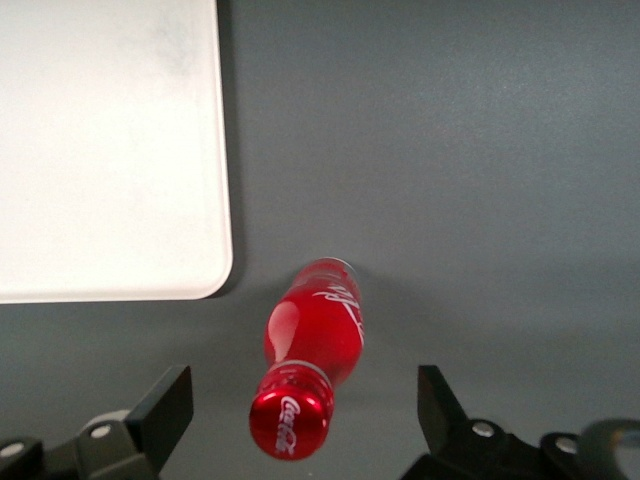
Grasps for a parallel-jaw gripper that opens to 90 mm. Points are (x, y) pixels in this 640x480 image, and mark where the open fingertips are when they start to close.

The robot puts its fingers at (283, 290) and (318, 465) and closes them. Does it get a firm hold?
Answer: Yes

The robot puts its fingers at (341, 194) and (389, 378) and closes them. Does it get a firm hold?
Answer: No

